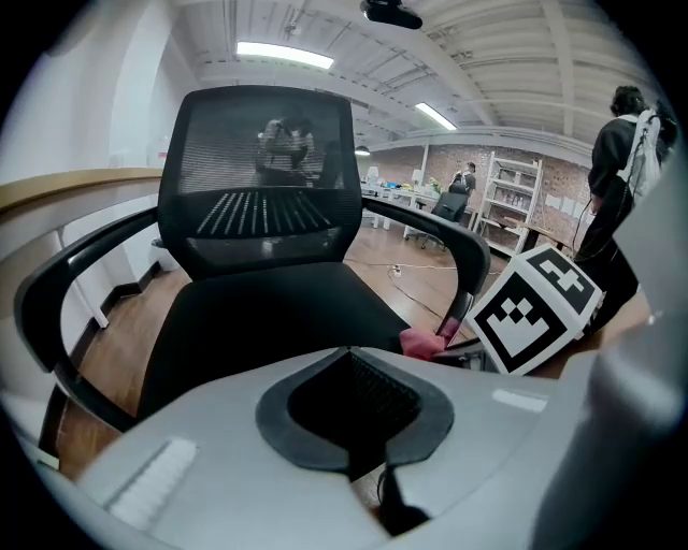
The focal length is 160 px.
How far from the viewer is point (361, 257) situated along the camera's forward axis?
1696 millimetres

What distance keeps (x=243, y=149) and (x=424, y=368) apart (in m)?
0.490

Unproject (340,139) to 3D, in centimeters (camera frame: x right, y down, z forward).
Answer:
(-1.1, -36.4, 36.8)

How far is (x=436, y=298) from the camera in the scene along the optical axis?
116.5cm

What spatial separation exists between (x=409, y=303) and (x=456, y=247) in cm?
95.9

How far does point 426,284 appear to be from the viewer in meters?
1.339

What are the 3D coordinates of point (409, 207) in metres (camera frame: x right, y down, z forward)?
(0.127, -0.128, 0.296)

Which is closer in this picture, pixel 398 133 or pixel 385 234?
pixel 385 234

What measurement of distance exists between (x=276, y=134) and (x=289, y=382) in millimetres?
488

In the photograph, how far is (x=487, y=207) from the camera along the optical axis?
109.52 inches

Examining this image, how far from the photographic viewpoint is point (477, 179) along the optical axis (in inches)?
113.33

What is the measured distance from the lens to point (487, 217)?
9.413 ft

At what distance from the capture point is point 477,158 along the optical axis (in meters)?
2.736

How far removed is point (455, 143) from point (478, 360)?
523.3 cm

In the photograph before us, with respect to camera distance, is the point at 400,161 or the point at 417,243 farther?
the point at 400,161

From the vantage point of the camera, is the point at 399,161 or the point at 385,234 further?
the point at 399,161

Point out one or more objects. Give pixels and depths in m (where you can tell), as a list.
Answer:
- brick wall [430, 165]: 3.719 m
- person [618, 172]

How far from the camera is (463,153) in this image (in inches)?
116.21
